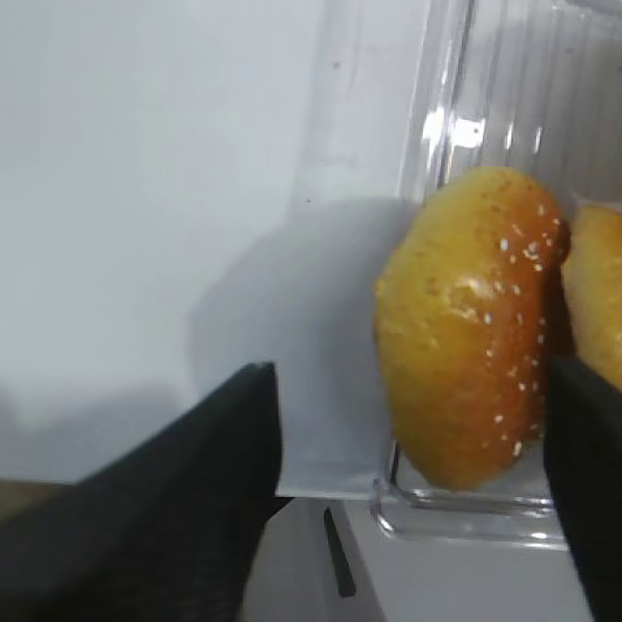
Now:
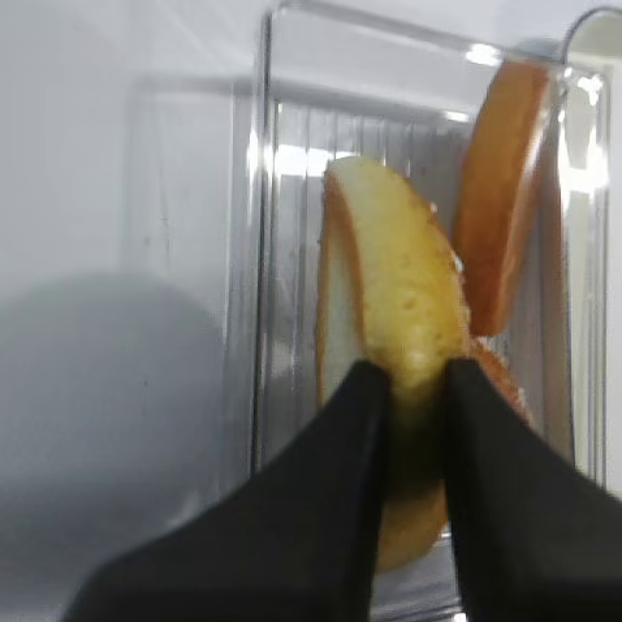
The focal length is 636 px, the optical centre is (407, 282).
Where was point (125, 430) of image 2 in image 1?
[280, 244]
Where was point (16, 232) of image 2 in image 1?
[220, 24]
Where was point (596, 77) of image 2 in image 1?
out of view
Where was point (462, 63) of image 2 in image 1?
out of view
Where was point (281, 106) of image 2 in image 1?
out of view
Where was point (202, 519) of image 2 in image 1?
on the gripper
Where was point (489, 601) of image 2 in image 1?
on the gripper
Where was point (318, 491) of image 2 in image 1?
on the gripper
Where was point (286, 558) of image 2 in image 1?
on the gripper
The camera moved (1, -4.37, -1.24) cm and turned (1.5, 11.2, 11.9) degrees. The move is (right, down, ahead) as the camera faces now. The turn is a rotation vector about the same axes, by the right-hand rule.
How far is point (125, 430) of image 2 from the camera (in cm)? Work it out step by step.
In image 1: (280, 244)
Lens distortion: small
Corrected for the turn = (280, 244) rotated by (-1.5, -11.2, -11.9) degrees = (141, 301)
Disparity in y = 301 - 430 = -129 px
Pixels from centre = 301 - 282 = 19 px
Depth = (focal length * move down - pixels from centre * move ahead) / disparity = (636 * (-4.37) - 19 * (-1.24)) / (-129) = (-2779.32 - (-23.56)) / (-129) = -2755.76 / (-129) = 21.4 cm
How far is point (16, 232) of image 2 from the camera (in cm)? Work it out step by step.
In image 1: (220, 24)
Lens distortion: small
Corrected for the turn = (220, 24) rotated by (-1.5, -11.2, -11.9) degrees = (25, 82)
Disparity in y = 82 - 232 = -150 px
Pixels from centre = 82 - 282 = -200 px
Depth = (focal length * move down - pixels from centre * move ahead) / disparity = (636 * (-4.37) - (-200) * (-1.24)) / (-150) = (-2779.32 - 248) / (-150) = -3027.32 / (-150) = 20.2 cm
